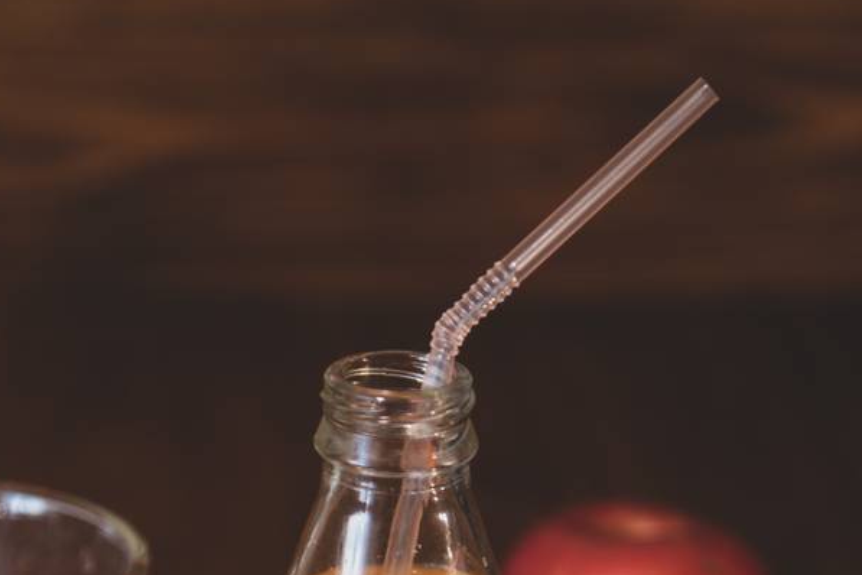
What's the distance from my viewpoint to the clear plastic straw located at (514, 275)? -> 29.0 inches
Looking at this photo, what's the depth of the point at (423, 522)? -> 29.4 inches
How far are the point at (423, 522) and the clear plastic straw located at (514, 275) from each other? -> 2.1 inches
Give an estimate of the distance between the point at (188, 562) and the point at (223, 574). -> 0.6 inches
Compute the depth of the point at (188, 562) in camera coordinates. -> 43.2 inches
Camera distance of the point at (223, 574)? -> 42.7 inches
